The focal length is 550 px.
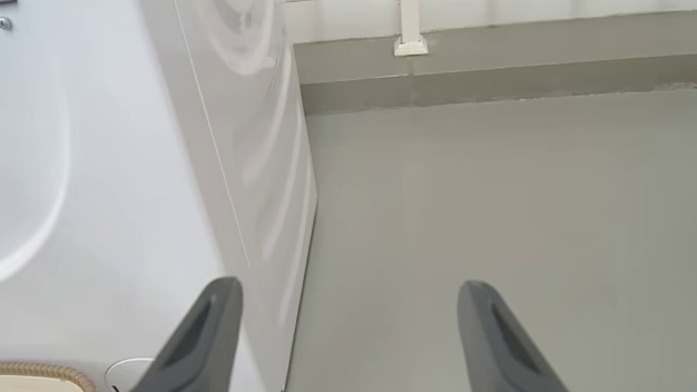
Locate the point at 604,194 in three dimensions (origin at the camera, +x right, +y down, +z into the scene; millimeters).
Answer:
(373, -2, 816)

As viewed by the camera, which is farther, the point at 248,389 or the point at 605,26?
the point at 605,26

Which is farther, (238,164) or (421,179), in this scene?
(421,179)

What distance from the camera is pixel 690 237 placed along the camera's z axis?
0.72m

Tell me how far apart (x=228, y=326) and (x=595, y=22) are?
1.28m

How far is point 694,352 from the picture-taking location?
22.79 inches

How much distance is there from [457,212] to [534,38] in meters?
0.53

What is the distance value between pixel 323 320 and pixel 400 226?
0.662 ft

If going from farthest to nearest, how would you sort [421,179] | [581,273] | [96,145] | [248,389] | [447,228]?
1. [421,179]
2. [447,228]
3. [581,273]
4. [248,389]
5. [96,145]

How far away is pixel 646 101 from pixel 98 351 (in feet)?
3.24

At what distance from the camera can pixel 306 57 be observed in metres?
1.16

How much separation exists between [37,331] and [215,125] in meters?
0.26

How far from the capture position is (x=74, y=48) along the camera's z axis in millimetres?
323

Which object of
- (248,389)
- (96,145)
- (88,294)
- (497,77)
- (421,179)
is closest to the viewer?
(96,145)

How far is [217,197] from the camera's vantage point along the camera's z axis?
411 mm

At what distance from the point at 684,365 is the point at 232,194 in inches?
19.20

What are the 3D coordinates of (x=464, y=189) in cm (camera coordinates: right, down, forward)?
(18.1, -0.9, 86.5)

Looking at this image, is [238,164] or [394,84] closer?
[238,164]

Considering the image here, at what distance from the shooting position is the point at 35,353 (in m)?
0.50

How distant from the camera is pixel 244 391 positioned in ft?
1.69

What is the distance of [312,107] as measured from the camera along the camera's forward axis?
3.613 feet

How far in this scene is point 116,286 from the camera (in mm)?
438

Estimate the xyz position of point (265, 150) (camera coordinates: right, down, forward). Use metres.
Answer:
(-0.084, -0.045, 0.558)
